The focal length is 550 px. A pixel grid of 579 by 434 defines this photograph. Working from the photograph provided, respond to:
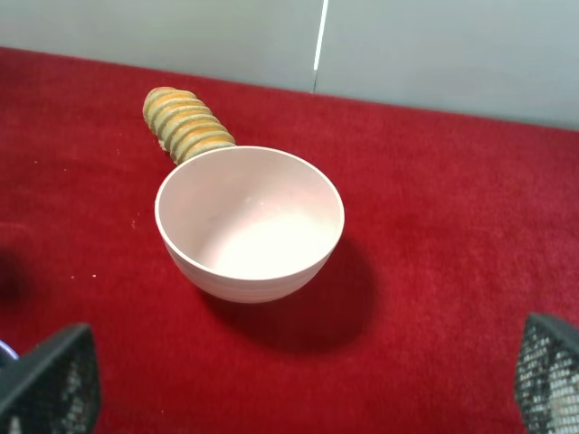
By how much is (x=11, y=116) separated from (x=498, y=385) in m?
0.539

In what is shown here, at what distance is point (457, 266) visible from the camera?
0.511m

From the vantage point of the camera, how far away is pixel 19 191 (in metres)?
0.514

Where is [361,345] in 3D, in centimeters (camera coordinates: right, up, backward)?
(5.6, -10.2, -44.0)

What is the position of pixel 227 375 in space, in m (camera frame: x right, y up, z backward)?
(-0.047, -0.117, -0.409)

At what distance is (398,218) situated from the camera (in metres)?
0.545

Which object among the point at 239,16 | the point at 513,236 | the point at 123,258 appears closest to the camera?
the point at 123,258

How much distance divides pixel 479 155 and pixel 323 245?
0.275 m

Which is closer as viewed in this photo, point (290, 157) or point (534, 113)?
point (290, 157)

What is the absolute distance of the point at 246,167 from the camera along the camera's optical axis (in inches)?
19.29

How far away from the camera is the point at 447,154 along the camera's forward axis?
0.626 m

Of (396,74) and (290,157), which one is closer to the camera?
(290,157)

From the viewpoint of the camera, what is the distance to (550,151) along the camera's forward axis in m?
0.654

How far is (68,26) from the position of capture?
67.1 centimetres

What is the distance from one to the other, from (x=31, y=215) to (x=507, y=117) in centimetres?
56.8

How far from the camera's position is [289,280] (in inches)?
15.70

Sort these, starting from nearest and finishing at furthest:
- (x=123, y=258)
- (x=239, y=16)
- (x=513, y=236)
(x=123, y=258), (x=513, y=236), (x=239, y=16)

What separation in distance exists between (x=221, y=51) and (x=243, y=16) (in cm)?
5.3

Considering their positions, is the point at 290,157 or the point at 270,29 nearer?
the point at 290,157

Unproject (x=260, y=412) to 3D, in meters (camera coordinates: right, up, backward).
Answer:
(-0.022, -0.138, -0.393)

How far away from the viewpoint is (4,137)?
56.4 cm

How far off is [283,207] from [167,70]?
11.96 inches

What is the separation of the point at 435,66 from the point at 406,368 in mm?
394
